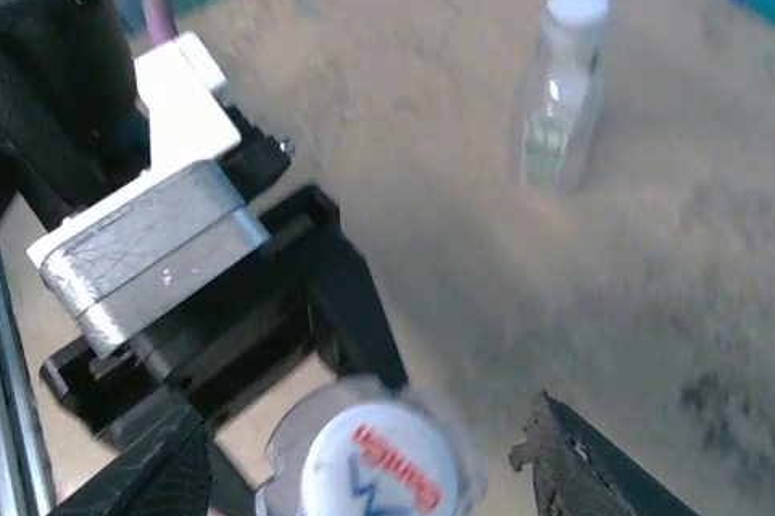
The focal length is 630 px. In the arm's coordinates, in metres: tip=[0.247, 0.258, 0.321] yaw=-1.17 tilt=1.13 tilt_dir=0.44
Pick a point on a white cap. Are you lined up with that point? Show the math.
White cap: pixel (379, 470)
Going straight down, the gripper lands at: (385, 492)
Offset right in the picture ~ -0.002 m
Offset up in the picture ~ 0.004 m
Picture right, in the arm's axes = (cos(yaw), sin(yaw)) = (cos(-1.17), sin(-1.17)) = (0.390, -0.921)
Picture up, in the arm's axes = (-sin(yaw), cos(yaw)) = (0.921, 0.390)
Move = offset right * picture right + offset up * picture up = -0.002 * (0.390, -0.921) + 0.004 * (0.921, 0.390) = (0.003, 0.003) m
Target = tip + move = (0.247, 0.258) + (0.003, 0.003) = (0.250, 0.261) m
Distance to move = sqrt(0.003**2 + 0.003**2) = 0.004 m
Lined up (within 0.02 m)? 0.004 < 0.02, so yes
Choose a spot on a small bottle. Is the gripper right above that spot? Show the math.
Small bottle: pixel (561, 91)
Going straight down, the gripper lands at: (385, 492)
Offset right in the picture ~ 0.112 m
Offset up in the picture ~ 0.290 m
Picture right, in the arm's axes = (cos(yaw), sin(yaw)) = (cos(-1.17), sin(-1.17)) = (0.390, -0.921)
Picture up, in the arm's axes = (-sin(yaw), cos(yaw)) = (0.921, 0.390)
Move = offset right * picture right + offset up * picture up = 0.112 * (0.390, -0.921) + 0.290 * (0.921, 0.390) = (0.311, 0.010) m
Target = tip + move = (0.247, 0.258) + (0.311, 0.010) = (0.558, 0.268) m
Distance to move = sqrt(0.311**2 + 0.010**2) = 0.311 m
Lined up (within 0.02 m)? 0.311 >= 0.02, so no
